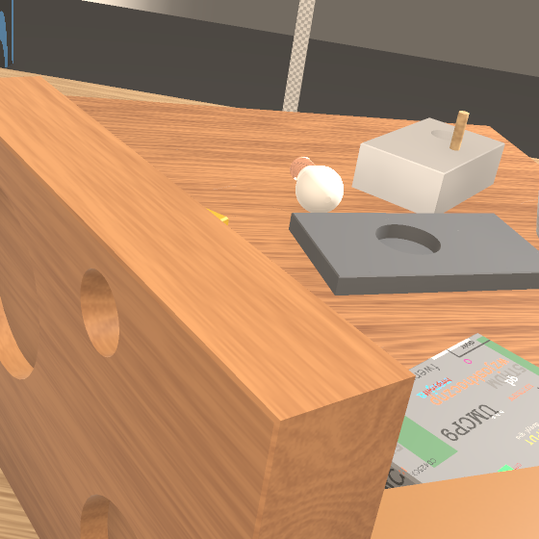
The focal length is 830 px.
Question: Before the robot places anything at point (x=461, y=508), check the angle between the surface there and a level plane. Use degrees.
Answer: 0

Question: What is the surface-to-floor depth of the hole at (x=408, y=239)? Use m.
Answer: 0.007

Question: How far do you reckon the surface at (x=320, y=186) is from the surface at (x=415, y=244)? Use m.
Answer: 0.048

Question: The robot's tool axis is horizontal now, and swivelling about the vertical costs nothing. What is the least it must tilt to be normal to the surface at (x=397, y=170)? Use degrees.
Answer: 0

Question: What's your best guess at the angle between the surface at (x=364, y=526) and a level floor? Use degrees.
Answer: 90

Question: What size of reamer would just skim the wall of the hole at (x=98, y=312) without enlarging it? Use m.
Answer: 0.015

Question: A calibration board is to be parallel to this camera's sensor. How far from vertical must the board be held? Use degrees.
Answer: 28

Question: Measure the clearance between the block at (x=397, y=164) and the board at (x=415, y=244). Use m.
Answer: 0.010

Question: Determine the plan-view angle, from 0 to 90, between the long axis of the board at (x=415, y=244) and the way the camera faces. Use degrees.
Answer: 68

